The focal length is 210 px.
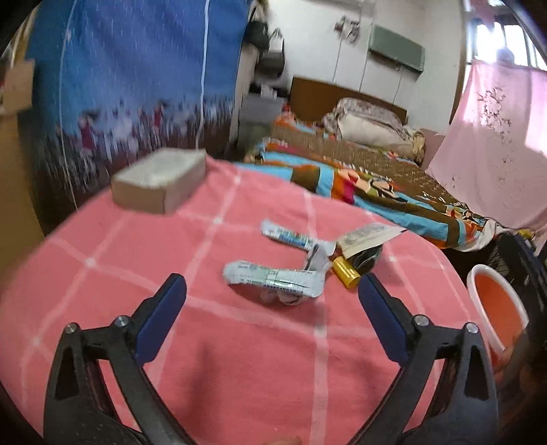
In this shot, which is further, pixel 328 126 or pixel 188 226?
pixel 328 126

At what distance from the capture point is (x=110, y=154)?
514 mm

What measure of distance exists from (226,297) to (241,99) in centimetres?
210.3

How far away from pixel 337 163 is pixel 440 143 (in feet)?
4.42

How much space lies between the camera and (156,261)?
6.27 inches

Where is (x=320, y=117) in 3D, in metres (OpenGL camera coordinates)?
(0.563, 1.113, -2.088)

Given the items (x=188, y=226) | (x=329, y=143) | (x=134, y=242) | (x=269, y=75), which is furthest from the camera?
(x=269, y=75)

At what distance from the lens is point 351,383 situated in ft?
0.33

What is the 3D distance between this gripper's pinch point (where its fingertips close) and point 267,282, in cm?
1.4

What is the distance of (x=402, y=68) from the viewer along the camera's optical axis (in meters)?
1.67

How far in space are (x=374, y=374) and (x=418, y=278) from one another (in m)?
0.14

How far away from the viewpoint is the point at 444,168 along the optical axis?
1.22 meters

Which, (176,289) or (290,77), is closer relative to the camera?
(176,289)

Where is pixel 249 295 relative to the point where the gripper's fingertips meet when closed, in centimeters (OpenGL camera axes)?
(-1.5, -2.3, -2.0)

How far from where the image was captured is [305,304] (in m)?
0.15

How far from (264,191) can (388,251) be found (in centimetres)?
18.2

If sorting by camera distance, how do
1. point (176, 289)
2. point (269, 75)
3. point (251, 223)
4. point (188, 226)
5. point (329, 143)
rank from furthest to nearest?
point (269, 75) > point (329, 143) > point (251, 223) > point (188, 226) > point (176, 289)

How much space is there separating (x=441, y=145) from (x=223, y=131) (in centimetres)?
180.8

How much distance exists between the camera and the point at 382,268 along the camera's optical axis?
0.20 m

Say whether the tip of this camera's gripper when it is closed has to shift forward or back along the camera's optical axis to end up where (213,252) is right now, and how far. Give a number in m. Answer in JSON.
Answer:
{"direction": "forward", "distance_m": 0.052}

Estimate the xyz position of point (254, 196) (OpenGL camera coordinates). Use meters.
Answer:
(-0.020, 0.028, -0.269)

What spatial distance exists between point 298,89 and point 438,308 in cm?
241.2

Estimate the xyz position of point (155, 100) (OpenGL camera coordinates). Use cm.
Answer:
(-44.4, 45.4, -63.3)

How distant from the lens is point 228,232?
20.8cm

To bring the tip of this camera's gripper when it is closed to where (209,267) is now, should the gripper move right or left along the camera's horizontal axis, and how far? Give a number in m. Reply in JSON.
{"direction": "left", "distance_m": 0.050}

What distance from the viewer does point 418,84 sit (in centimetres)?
165.8

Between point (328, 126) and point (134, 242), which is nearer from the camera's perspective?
point (134, 242)
